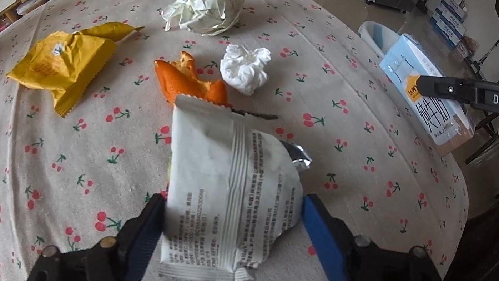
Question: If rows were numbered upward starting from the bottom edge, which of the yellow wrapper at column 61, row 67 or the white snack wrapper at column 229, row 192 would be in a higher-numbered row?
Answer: The yellow wrapper.

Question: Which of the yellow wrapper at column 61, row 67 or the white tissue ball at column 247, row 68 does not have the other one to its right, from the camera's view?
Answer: The white tissue ball.

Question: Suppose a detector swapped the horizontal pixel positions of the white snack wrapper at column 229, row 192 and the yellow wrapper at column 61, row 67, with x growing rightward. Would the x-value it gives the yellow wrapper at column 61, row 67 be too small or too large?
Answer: Too large.

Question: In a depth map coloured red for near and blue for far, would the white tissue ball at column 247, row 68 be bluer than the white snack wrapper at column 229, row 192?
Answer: Yes.

